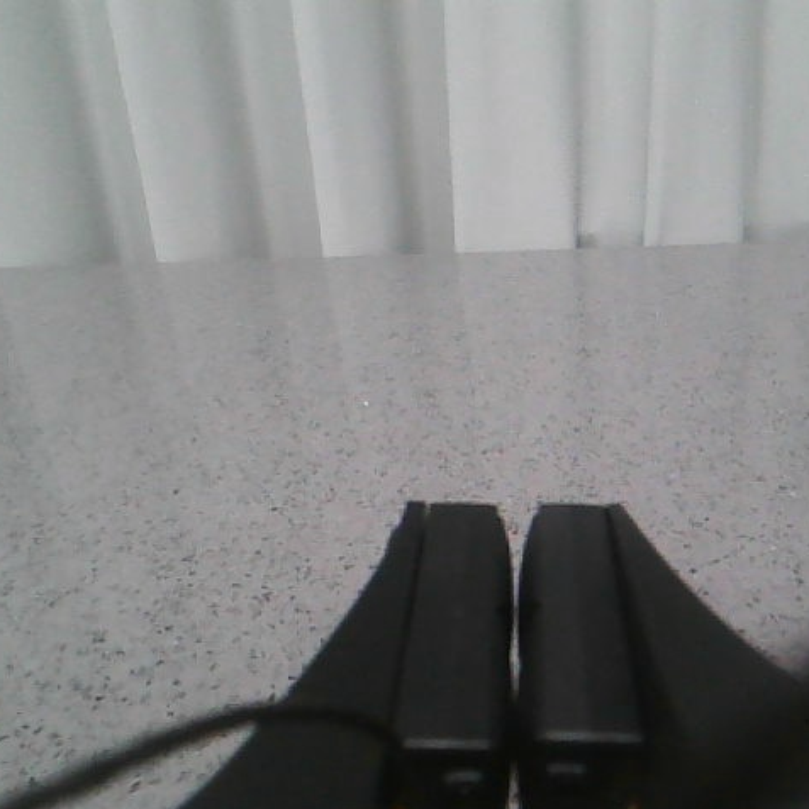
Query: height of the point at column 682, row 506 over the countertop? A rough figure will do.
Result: 0 centimeters
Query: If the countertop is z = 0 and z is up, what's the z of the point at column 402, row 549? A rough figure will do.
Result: 11 centimeters
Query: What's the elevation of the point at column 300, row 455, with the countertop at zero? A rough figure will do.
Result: 0 centimeters
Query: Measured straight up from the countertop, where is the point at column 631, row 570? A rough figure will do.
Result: 11 centimeters
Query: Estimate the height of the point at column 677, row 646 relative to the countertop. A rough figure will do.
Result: 11 centimeters
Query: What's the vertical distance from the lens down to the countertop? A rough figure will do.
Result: 16 centimeters
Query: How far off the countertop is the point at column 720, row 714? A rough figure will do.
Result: 11 centimeters
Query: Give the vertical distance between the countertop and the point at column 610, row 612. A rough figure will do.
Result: 10 centimeters
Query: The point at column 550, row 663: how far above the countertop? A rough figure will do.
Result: 10 centimeters
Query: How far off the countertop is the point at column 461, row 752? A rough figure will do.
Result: 11 centimeters
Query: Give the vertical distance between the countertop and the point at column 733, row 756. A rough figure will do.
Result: 11 centimeters
